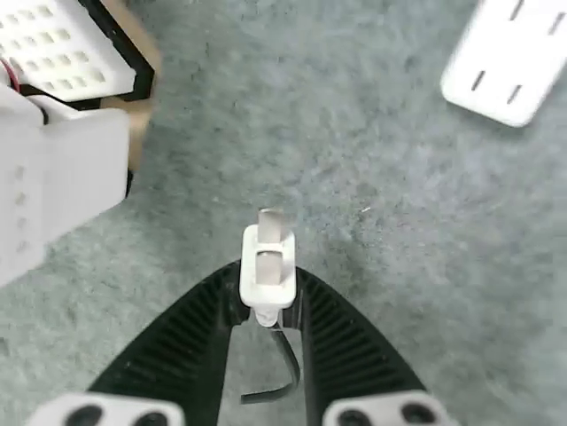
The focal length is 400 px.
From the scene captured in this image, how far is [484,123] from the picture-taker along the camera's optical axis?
0.155 meters

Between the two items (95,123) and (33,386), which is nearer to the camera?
(95,123)

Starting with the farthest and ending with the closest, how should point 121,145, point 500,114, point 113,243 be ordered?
point 113,243
point 121,145
point 500,114

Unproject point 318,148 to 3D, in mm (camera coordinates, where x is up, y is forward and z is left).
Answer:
(28, 174, -11)

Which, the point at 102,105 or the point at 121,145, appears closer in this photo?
the point at 121,145

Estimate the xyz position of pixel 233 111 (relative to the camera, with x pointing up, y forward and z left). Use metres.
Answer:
(0.045, 0.176, 0.026)

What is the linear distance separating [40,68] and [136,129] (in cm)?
4.5

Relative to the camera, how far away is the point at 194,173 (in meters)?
0.192

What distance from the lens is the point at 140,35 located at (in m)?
0.173

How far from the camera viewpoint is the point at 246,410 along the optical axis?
0.809ft

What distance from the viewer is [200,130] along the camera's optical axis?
183 millimetres

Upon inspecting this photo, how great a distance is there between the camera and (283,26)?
0.159 m

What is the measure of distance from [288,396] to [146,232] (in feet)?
0.407

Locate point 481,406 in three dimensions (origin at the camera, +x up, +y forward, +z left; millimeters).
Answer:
(-97, 203, -96)

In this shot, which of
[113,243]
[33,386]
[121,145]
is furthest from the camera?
[33,386]

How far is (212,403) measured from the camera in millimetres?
87

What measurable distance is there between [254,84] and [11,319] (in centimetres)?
23.3

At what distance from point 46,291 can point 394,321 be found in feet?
0.687

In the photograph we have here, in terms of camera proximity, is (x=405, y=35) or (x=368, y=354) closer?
(x=368, y=354)

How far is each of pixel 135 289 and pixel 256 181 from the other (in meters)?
0.104

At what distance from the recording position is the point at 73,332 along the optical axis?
10.13 inches

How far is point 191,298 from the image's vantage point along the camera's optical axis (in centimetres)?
10.9

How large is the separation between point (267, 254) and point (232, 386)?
163 mm
